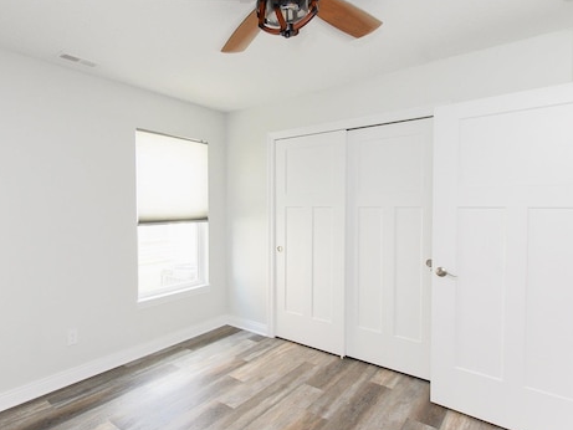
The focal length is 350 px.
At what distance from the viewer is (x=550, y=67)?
96.1 inches

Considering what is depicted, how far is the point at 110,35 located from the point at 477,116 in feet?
7.87

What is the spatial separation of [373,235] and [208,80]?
1955mm

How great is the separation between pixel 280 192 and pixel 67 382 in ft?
8.19

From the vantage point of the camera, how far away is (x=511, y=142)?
7.49 feet

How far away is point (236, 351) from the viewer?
3.32 metres

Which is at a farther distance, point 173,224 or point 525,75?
point 173,224

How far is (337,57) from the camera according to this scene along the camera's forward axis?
260 centimetres

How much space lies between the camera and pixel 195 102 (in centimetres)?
357

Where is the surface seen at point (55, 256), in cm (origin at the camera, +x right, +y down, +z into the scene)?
(-179, 32, 253)

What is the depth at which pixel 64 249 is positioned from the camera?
2.58m

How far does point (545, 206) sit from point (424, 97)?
115 cm

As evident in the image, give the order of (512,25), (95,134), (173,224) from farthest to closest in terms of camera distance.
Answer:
(173,224), (95,134), (512,25)

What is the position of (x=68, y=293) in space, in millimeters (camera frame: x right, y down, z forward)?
(-1736, 628, 2616)

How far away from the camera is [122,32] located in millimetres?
2090

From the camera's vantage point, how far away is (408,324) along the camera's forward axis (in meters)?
2.98

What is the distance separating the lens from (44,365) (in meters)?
2.47

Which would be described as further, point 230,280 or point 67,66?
point 230,280

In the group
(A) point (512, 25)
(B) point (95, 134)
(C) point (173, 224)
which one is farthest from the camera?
(C) point (173, 224)

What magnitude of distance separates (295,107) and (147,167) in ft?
5.15

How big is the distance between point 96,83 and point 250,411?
9.20 feet

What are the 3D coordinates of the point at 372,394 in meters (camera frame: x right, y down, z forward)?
(0.62, 1.33, 2.68)

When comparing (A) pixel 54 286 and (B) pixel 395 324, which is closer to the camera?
(A) pixel 54 286
